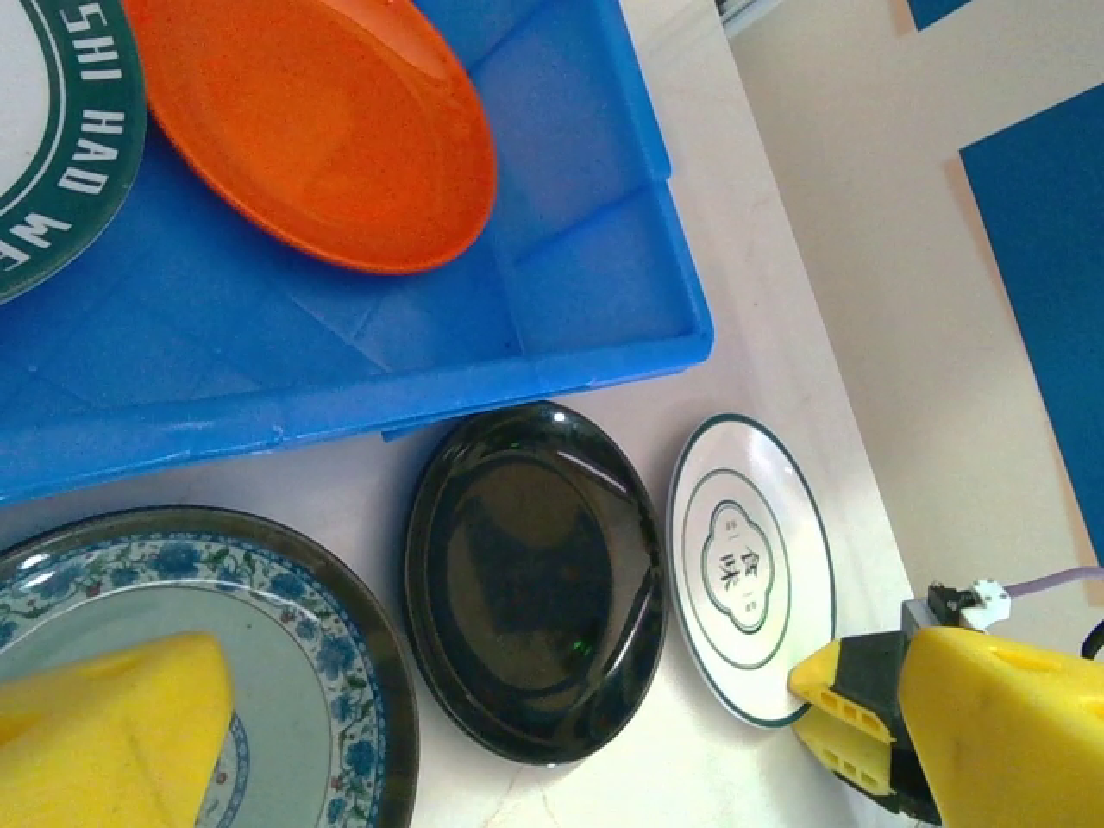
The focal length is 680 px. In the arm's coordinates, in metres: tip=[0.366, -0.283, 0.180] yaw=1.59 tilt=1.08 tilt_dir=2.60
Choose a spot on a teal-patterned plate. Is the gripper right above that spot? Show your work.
Teal-patterned plate: pixel (259, 604)
Where the gripper would land: (192, 683)
Error right in the picture ≈ 0.015 m
Error up in the picture ≈ 0.023 m
Picture right, in the arm's axes = (cos(yaw), sin(yaw)) = (cos(1.59), sin(1.59)) = (-0.019, 1.000)
Picture up, in the arm's axes = (-sin(yaw), cos(yaw)) = (-1.000, -0.019)
Move = error right × picture right + error up × picture up = 0.015 × (-0.019, 1.000) + 0.023 × (-1.000, -0.019) = (-0.023, 0.015) m
Target = tip + move = (0.366, -0.283) + (-0.023, 0.015) = (0.343, -0.268) m
Length of the move = √((-0.023)² + 0.015²) = 0.027 m
Lined up (within 0.02 m)? 0.027 ≥ 0.02, so no
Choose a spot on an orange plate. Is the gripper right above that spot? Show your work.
Orange plate: pixel (311, 130)
Where the gripper would land: (192, 683)
Error right in the picture ≈ 0.002 m
Error up in the picture ≈ 0.203 m
Picture right, in the arm's axes = (cos(yaw), sin(yaw)) = (cos(1.59), sin(1.59)) = (-0.019, 1.000)
Picture up, in the arm's axes = (-sin(yaw), cos(yaw)) = (-1.000, -0.019)
Move = error right × picture right + error up × picture up = 0.002 × (-0.019, 1.000) + 0.203 × (-1.000, -0.019) = (-0.203, -0.002) m
Target = tip + move = (0.366, -0.283) + (-0.203, -0.002) = (0.163, -0.285) m
Length of the move = √((-0.203)² + (-0.002)²) = 0.203 m
Lined up (within 0.02 m)? 0.203 ≥ 0.02, so no
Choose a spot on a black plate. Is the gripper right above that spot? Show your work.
Black plate: pixel (535, 578)
Where the gripper would land: (192, 683)
Error right in the picture ≈ 0.131 m
Error up in the picture ≈ 0.042 m
Picture right, in the arm's axes = (cos(yaw), sin(yaw)) = (cos(1.59), sin(1.59)) = (-0.019, 1.000)
Picture up, in the arm's axes = (-sin(yaw), cos(yaw)) = (-1.000, -0.019)
Move = error right × picture right + error up × picture up = 0.131 × (-0.019, 1.000) + 0.042 × (-1.000, -0.019) = (-0.044, 0.130) m
Target = tip + move = (0.366, -0.283) + (-0.044, 0.130) = (0.322, -0.153) m
Length of the move = √((-0.044)² + 0.130²) = 0.137 m
Lined up (within 0.02 m)? 0.137 ≥ 0.02, so no
